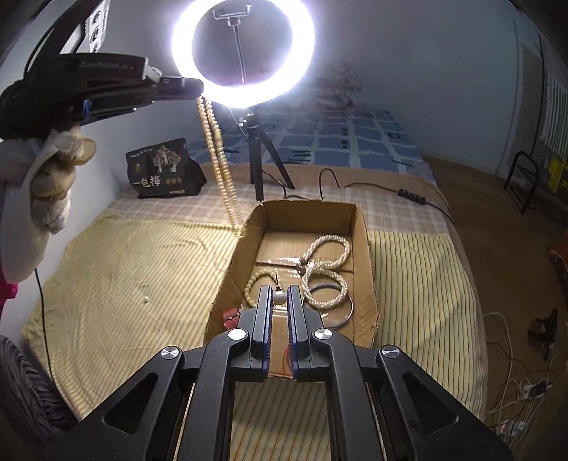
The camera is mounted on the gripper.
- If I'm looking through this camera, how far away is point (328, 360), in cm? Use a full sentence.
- The camera sees point (328, 360) at a depth of 6.9 cm.
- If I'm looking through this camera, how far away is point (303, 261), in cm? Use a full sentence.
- The camera sees point (303, 261) at a depth of 32.6 cm.
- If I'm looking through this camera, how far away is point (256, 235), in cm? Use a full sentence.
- The camera sees point (256, 235) at a depth of 35.4 cm.
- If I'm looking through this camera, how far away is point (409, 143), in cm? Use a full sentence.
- The camera sees point (409, 143) at a depth of 74.7 cm.
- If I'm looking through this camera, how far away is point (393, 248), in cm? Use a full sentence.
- The camera sees point (393, 248) at a depth of 33.7 cm.
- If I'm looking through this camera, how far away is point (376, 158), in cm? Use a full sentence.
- The camera sees point (376, 158) at a depth of 62.6 cm.
